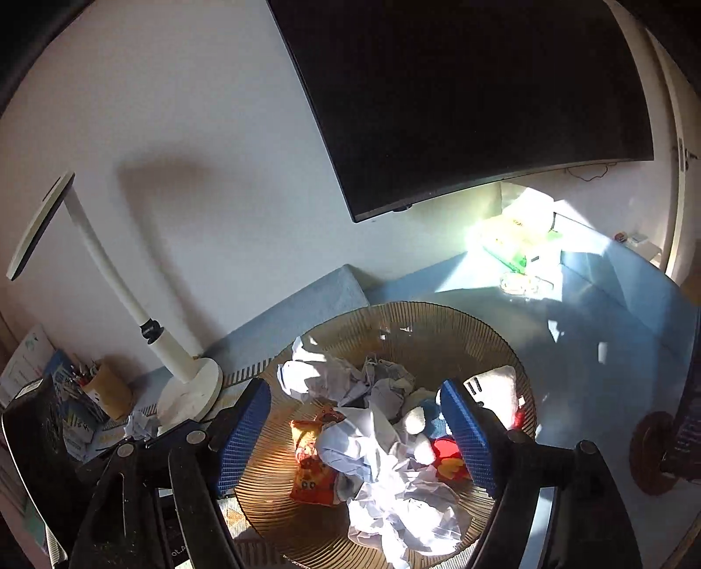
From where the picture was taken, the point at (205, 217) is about 13.6 inches away.
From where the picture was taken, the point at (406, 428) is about 6.7 inches away.
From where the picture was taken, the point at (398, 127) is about 9.8 inches away.
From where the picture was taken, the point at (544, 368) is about 9.6 inches away.
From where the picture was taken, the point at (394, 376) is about 10.3 inches away.
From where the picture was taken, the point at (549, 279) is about 13.4 inches away.
